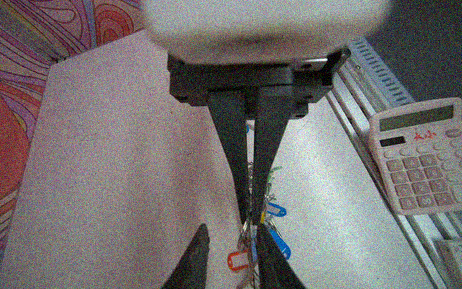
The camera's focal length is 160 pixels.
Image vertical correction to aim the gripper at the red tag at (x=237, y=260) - down
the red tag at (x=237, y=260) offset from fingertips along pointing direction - 8.7 centimeters
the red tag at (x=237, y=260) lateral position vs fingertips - 1.0 centimeters to the right
